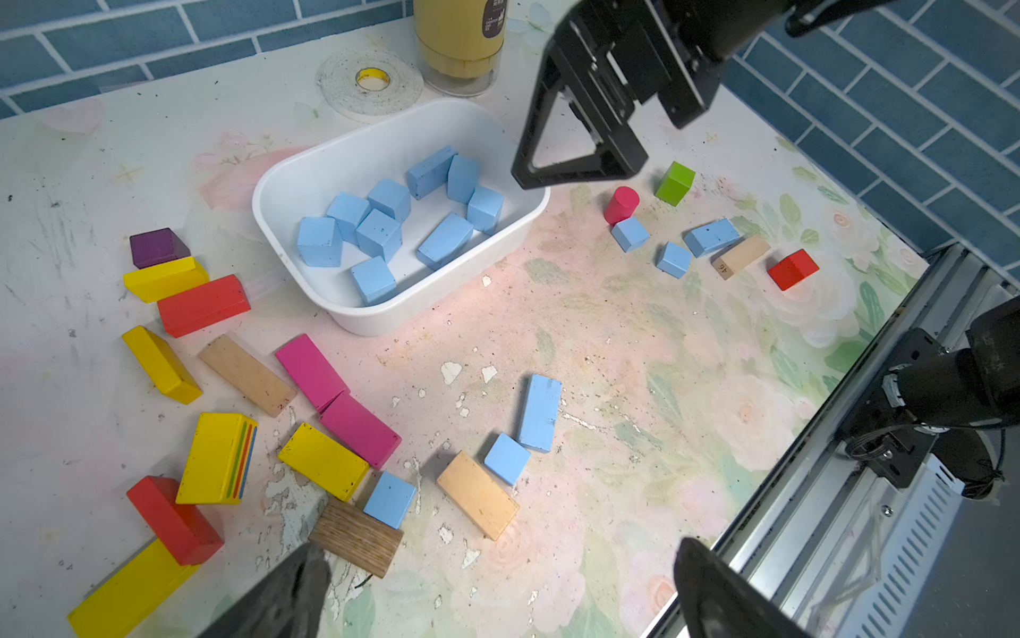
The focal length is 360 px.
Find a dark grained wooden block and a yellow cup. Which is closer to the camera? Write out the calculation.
Dark grained wooden block: pixel (356, 536), depth: about 25.2 cm
Yellow cup: pixel (458, 38), depth: about 39.6 cm
Comparison: 25.2 < 39.6
Answer: dark grained wooden block
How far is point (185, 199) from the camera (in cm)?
35.0
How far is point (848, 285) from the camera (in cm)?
45.8
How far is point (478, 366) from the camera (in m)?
0.330
